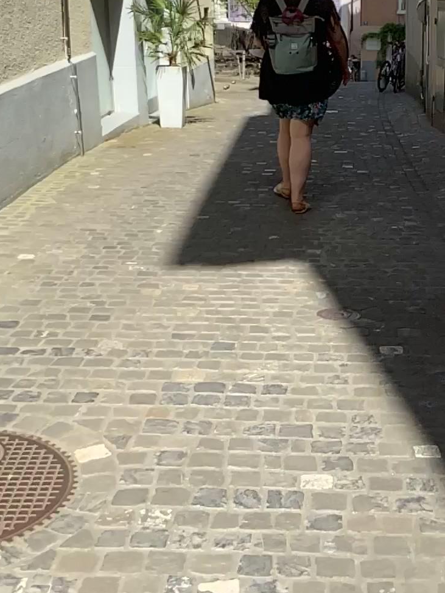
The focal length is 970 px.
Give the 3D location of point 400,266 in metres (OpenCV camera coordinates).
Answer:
(0.88, -0.15, 4.77)

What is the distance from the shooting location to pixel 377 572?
227cm

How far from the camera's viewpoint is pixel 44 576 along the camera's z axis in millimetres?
2276

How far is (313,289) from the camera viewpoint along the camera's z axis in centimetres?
439

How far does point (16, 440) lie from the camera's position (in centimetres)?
296

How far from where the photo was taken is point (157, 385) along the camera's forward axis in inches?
132

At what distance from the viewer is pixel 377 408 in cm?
315

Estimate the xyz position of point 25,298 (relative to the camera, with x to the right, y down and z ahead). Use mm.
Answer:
(-825, 4, 4217)

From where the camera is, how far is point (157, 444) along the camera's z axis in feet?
9.58

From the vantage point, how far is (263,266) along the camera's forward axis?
15.5 ft

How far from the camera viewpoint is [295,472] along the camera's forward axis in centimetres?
273

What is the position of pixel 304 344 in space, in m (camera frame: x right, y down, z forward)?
(0.31, 0.18, 3.72)
